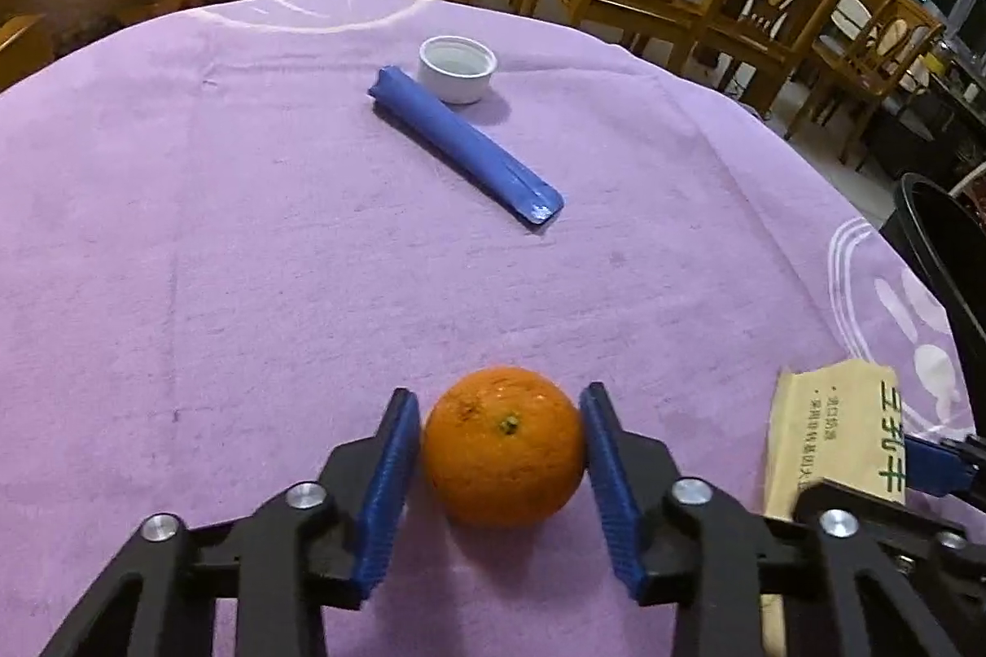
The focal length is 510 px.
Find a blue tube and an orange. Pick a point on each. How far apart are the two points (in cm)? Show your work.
Blue tube: pixel (466, 158), depth: about 17.7 cm
Orange: pixel (505, 447), depth: about 9.6 cm
Gap across the image: about 7.8 cm
Depth gap = 17.7 - 9.6 = 8.1 cm
Distance = sqrt(gap across the image^2 + depth gap^2) = sqrt(7.8^2 + 8.1^2) = 11.2 cm
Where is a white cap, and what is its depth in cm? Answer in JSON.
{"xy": [458, 68], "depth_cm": 21.8}
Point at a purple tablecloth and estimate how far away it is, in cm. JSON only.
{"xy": [145, 264], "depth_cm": 12.1}
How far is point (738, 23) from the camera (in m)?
1.41
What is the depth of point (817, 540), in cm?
6.1
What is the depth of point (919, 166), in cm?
229.7
